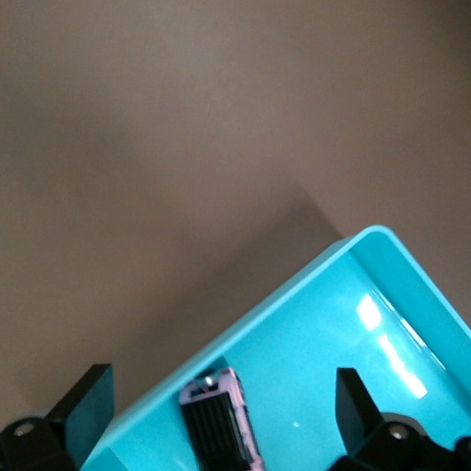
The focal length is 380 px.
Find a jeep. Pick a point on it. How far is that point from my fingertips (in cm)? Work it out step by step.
Where the fingertips would meet: pixel (227, 375), depth ≈ 16.4 cm
Jeep: pixel (221, 422), depth ≈ 31.2 cm
Ahead = object depth - fingertip depth = 31.2 - 16.4 = 14.8 cm
Right of the fingertips ≈ -1.5 cm
Down from the fingertips ≈ 9.3 cm
Straight-line distance = √(ahead² + right² + down²) = √(14.8² + (-1.5)² + 9.3²) = 17.5 cm
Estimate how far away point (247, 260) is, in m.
0.362
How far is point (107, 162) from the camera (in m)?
0.359
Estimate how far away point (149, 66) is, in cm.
36.1
